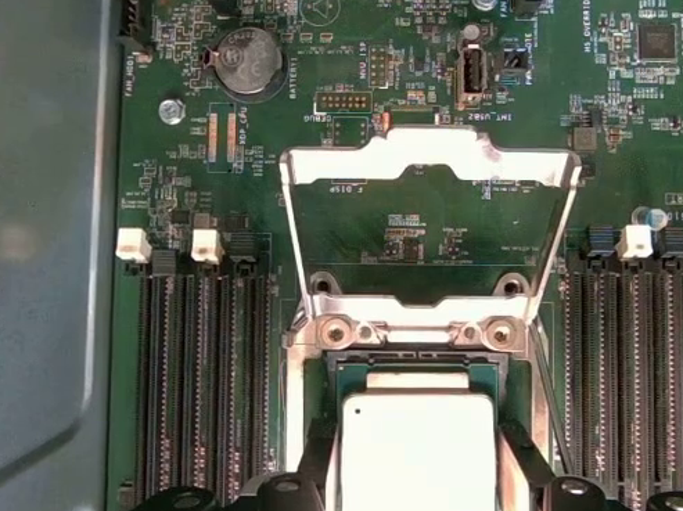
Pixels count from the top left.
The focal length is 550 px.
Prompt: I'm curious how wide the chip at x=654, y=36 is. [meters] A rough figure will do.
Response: About 0.01 meters.

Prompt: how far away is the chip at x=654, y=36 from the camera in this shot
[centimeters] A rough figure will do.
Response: The camera is 16 centimeters from the chip at x=654, y=36.

